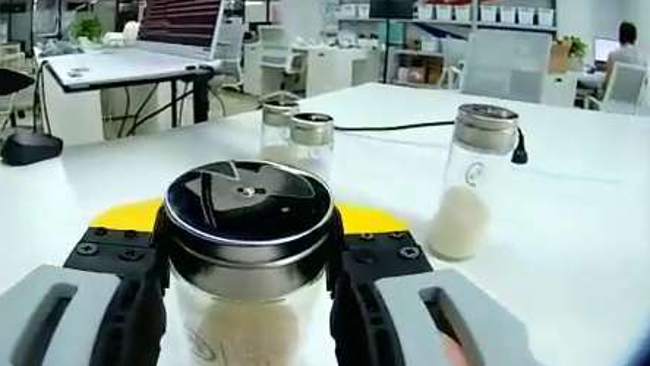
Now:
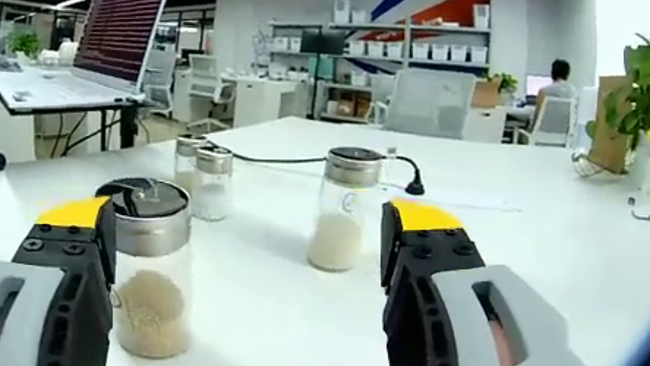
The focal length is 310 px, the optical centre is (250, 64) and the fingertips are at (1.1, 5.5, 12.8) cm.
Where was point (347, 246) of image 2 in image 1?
[474, 228]
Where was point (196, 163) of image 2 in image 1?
[290, 134]
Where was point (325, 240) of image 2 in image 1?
[450, 221]
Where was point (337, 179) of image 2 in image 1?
[470, 143]
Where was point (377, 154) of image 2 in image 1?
[511, 112]
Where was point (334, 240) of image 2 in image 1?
[460, 221]
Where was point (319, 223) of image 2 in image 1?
[444, 199]
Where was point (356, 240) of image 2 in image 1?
[483, 220]
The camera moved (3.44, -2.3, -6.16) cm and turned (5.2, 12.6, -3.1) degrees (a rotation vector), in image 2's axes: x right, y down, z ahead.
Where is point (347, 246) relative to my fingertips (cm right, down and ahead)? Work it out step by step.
Same point in image 1: (474, 228)
Lens distortion: too large to triangulate
Depth ≈ 24.9 cm
Right of the camera ≈ 9.3 cm
Down from the camera ≈ 17.4 cm
From the fingertips = (right, down, depth) - fingertips = (9.3, 17.4, 24.9) - (1.1, 5.5, 12.8) = (8.2, 11.9, 12.1) cm
Would the fingertips close on that exact spot? no
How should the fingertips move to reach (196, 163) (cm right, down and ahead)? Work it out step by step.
Same point in image 1: (290, 134)
Lens distortion: too large to triangulate
Depth ≈ 35.8 cm
Right of the camera ≈ -6.5 cm
Down from the camera ≈ 11.9 cm
From the fingertips = (right, down, depth) - fingertips = (-6.5, 11.9, 35.8) - (1.1, 5.5, 12.8) = (-7.6, 6.4, 23.0) cm
Would the fingertips close on that exact spot? no
